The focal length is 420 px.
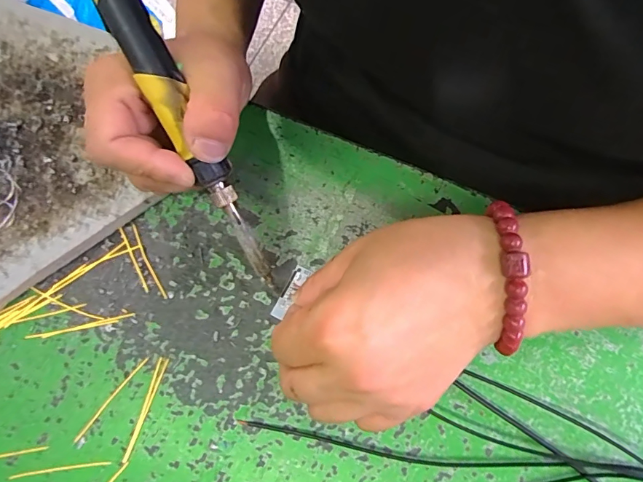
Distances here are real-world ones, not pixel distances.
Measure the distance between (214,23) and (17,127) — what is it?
0.146 metres

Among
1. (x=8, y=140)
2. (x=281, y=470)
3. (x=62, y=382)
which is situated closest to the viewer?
(x=281, y=470)

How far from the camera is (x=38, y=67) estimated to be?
29.5cm

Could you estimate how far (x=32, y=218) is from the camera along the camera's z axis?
26.1 centimetres

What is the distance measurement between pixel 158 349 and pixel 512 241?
0.193 meters

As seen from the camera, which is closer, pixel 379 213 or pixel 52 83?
pixel 379 213

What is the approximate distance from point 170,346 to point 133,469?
0.062m

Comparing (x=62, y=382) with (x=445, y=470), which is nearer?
(x=445, y=470)

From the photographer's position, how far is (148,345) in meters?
0.243

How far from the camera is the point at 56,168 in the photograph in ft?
0.885

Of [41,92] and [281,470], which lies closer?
[281,470]

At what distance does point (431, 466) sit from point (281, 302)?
0.115 m

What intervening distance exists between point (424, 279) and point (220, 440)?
0.141m

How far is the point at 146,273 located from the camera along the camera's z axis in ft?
0.839

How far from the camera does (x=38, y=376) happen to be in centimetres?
24.4

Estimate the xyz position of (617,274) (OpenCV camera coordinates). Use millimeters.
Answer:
(117, 13, 160)

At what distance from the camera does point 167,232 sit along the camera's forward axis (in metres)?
0.264

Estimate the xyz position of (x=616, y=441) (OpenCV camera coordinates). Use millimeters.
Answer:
(147, 100, 201)

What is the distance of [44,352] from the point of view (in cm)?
24.8

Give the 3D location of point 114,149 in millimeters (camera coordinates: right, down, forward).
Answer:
(-90, -40, 190)

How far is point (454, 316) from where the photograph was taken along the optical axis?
0.545 feet

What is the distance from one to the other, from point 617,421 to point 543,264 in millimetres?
111

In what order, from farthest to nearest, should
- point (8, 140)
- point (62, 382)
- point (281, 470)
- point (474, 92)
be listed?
point (8, 140) > point (62, 382) > point (281, 470) > point (474, 92)
